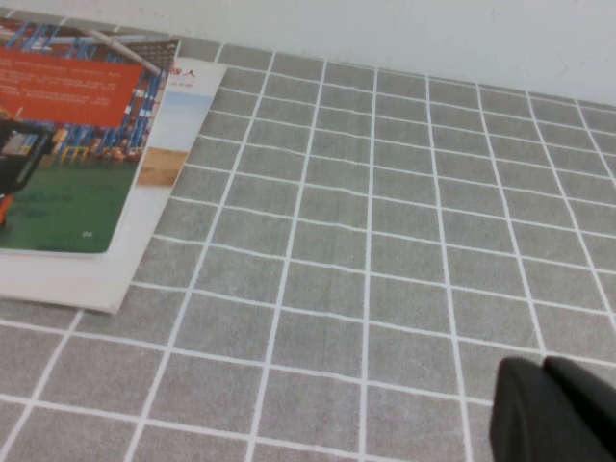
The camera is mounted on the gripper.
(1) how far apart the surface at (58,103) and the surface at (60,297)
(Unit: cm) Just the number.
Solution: 19.6
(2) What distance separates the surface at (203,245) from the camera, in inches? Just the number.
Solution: 13.2
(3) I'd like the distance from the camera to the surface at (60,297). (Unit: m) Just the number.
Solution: 0.292
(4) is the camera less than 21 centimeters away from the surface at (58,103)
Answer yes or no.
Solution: No
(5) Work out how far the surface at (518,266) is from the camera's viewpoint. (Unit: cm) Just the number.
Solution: 35.9
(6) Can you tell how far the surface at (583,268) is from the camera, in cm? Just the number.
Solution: 36.6
